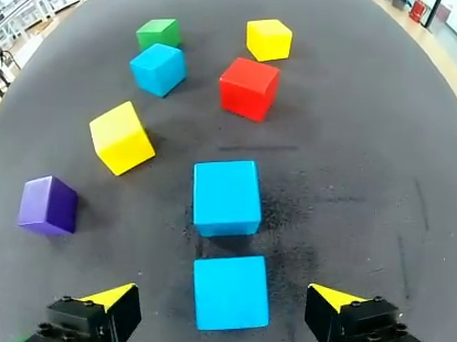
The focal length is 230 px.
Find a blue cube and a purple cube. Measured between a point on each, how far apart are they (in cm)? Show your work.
Blue cube: at (230, 285), depth: about 9.1 cm
Purple cube: at (49, 202), depth: about 10.6 cm
Gap across the image: about 11.2 cm
Depth gap = 10.6 - 9.1 = 1.5 cm
Total distance = sqrt(gap across the image^2 + depth gap^2) = sqrt(11.2^2 + 1.5^2) = 11.3 cm
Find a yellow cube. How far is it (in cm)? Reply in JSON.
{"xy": [121, 145], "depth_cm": 12.1}
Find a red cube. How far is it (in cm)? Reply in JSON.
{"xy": [250, 82], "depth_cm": 13.1}
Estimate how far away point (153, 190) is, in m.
0.139
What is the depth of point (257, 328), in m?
0.112
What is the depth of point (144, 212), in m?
0.134
